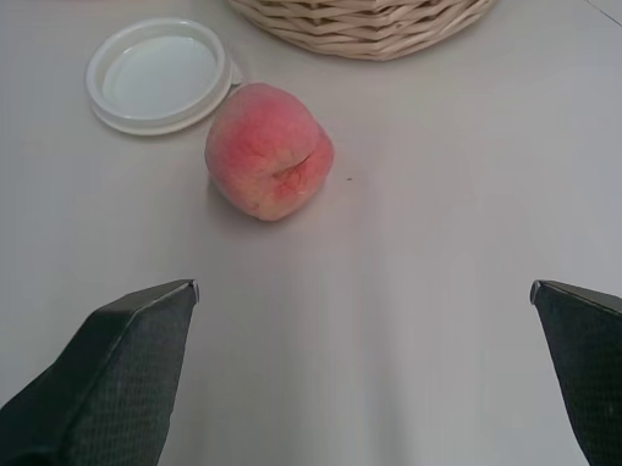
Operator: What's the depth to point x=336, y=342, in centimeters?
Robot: about 21.4 cm
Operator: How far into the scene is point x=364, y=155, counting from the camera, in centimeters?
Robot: about 26.0 cm
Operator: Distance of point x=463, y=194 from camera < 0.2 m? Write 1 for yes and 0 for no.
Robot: 0
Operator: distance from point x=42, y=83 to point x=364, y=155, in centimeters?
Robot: about 20.7 cm
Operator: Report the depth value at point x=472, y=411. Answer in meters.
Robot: about 0.193 m
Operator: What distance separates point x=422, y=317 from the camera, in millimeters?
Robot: about 216 mm
